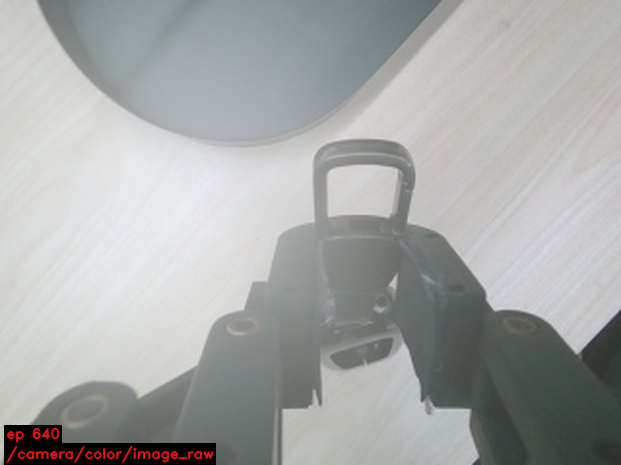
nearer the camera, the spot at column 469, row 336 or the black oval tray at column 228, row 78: The spot at column 469, row 336
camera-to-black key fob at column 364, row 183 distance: 8.1 inches
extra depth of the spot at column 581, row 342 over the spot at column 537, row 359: 6.3 inches
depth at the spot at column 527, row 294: 8.5 inches
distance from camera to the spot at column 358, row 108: 8.0 inches
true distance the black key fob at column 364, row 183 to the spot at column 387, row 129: 1.1 inches
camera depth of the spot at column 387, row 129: 8.0 inches
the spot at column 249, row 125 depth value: 7.9 inches
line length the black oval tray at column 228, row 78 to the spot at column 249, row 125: 0.9 inches
